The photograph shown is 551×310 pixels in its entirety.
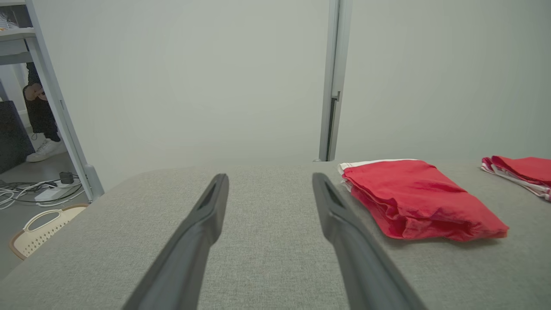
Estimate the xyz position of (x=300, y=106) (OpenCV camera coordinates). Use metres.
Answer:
(0.093, -0.216, 0.777)

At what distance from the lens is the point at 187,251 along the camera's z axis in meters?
0.064

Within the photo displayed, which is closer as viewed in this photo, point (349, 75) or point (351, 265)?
point (351, 265)

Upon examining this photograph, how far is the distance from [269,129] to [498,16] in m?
0.853

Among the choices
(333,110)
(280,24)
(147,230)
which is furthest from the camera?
(333,110)

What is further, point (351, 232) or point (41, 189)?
point (41, 189)

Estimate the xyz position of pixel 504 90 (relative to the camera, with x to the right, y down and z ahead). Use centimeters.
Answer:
(84.4, -27.5, 73.1)

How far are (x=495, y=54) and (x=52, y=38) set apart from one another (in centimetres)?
151.6

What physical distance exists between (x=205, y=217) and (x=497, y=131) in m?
1.173

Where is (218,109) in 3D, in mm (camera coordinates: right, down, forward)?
(-209, -203, 777)

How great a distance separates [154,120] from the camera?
79.0 centimetres

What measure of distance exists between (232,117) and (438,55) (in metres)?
0.749

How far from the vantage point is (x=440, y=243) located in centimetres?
26.2

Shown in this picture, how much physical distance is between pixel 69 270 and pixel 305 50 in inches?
30.38

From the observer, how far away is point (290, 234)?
0.287 m

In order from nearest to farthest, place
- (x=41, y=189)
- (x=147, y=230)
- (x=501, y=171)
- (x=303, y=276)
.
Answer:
(x=303, y=276), (x=147, y=230), (x=501, y=171), (x=41, y=189)

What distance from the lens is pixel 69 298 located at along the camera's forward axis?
0.217 meters

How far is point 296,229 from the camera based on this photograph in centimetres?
29.4

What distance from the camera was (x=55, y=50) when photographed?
678 mm

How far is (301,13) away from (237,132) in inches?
17.73

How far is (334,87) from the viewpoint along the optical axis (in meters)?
0.745

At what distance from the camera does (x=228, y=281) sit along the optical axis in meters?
0.230
